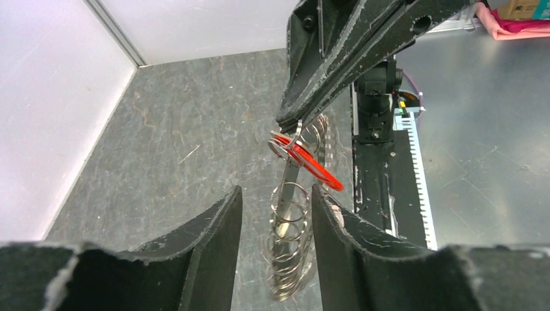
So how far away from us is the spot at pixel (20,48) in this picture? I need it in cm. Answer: 64.3 centimetres
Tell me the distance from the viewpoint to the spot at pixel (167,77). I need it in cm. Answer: 89.1 centimetres
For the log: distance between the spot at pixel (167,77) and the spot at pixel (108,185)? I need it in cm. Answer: 38.6 centimetres
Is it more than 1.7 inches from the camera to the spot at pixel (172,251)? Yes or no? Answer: yes
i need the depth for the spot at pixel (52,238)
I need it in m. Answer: 0.647 metres
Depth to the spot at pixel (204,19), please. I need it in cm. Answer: 83.6 centimetres
